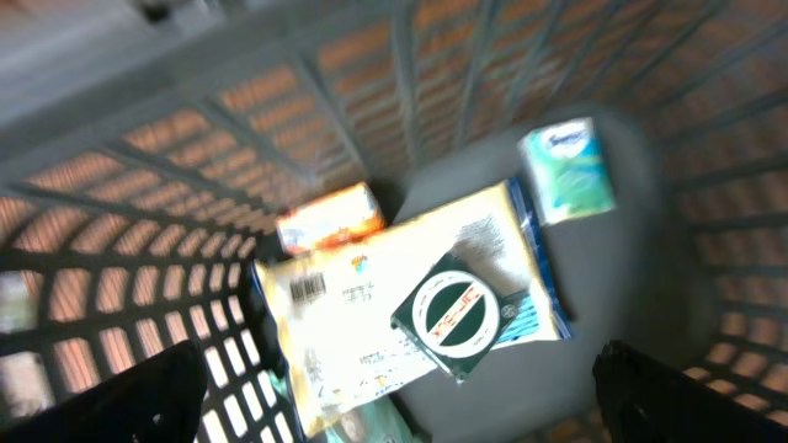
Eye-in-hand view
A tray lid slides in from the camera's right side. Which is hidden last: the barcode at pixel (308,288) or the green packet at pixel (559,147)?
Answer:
the barcode
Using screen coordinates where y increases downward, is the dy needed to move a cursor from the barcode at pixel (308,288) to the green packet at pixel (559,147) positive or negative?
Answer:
negative
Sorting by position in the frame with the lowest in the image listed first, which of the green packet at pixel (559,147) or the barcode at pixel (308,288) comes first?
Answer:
the barcode
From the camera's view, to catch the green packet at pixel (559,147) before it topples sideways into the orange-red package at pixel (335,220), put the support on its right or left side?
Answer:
left
